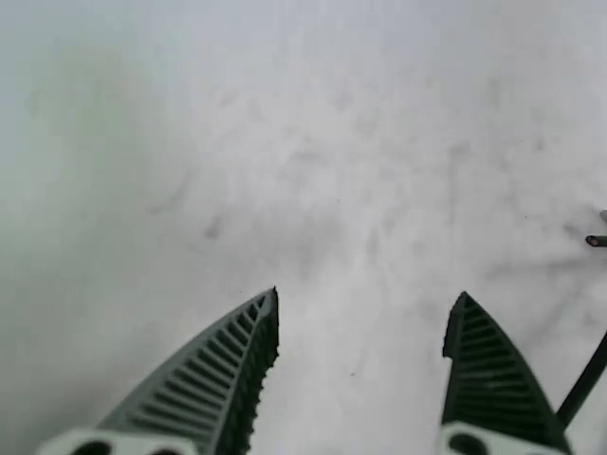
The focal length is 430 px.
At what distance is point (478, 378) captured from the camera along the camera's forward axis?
81mm

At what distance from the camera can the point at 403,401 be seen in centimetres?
15.8

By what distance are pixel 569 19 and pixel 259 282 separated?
6.53 inches

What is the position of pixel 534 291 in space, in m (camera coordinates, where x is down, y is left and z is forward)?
(0.026, -0.090, 0.163)

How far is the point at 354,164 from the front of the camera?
0.172m

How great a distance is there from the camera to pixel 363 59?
17.8 centimetres

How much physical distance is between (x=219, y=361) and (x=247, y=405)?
1.1 centimetres

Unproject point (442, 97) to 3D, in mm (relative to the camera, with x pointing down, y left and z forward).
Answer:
(-51, -60, 175)

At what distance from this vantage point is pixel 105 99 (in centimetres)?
18.0

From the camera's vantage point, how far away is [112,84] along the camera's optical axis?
0.180m

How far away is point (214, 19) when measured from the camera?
18.3cm

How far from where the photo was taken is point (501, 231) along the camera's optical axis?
16.6cm

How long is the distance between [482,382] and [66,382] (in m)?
0.148

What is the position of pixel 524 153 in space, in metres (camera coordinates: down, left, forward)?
(-0.027, -0.091, 0.170)

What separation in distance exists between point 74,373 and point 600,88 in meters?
0.234

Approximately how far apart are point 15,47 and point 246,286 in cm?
14.2

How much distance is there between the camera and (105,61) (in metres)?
0.182

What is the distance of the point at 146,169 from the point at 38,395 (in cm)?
9.4
